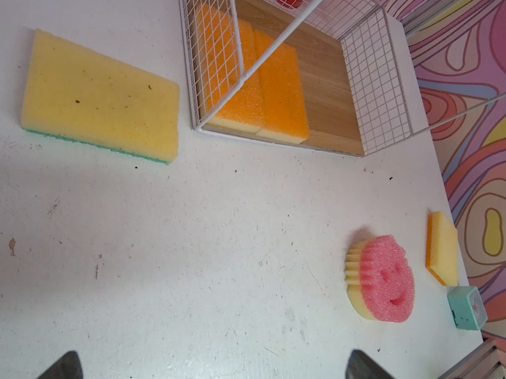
The small teal box has a width of 6.1 cm.
Of the two, the pink smiley sponge located at [379, 274] and the small teal box, the one nearest the camera is the pink smiley sponge.
